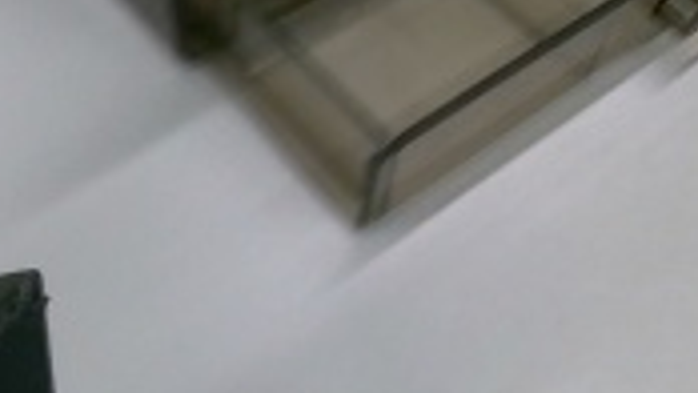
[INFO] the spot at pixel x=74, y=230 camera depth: 0.20 m
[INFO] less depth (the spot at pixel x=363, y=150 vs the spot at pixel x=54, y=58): the spot at pixel x=363, y=150
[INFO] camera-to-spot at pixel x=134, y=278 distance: 0.19 m
